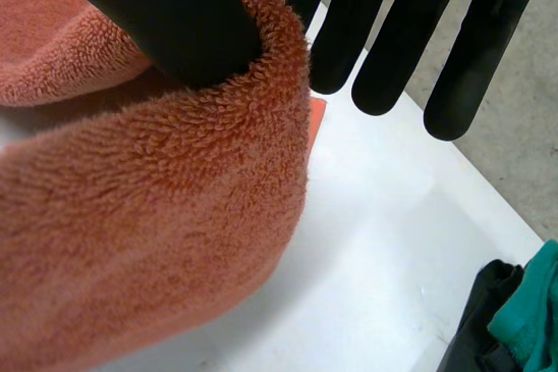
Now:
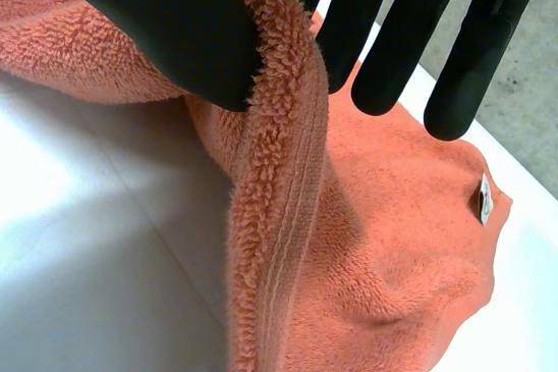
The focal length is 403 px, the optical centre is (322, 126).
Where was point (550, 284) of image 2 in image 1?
[446, 236]
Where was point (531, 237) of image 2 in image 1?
[439, 200]
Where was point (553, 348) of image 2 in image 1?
[430, 279]
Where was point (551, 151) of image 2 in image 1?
[477, 130]
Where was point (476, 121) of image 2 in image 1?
[414, 103]
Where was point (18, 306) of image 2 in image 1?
out of view
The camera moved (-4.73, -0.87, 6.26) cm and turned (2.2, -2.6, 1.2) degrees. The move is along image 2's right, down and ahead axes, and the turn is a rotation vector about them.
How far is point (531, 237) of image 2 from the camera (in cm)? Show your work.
Match in image 1: (439, 200)
Lens distortion: small
With the camera's turn undone = (439, 200) rotated by (-2.2, 2.6, -1.2) degrees = (462, 215)
Shift in x = 462 − 531 = -69 px
Pixels from centre = 462 − 322 = 140 px
Depth = (focal length × move right − pixels from centre × move ahead) / shift = (403 × (-4.73) − 140 × 6.26) / (-69) = (-1906.19 − 876.4) / (-69) = -2782.59 / (-69) = 40.3 cm
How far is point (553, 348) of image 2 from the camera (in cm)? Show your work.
Match in image 1: (430, 279)
Lens distortion: small
With the camera's turn undone = (430, 279) rotated by (-2.2, 2.6, -1.2) degrees = (455, 297)
Shift in x = 455 − 553 = -98 px
Pixels from centre = 455 − 322 = 133 px
Depth = (focal length × move right − pixels from centre × move ahead) / shift = (403 × (-4.73) − 133 × 6.26) / (-98) = (-1906.19 − 832.58) / (-98) = -2738.77 / (-98) = 27.9 cm
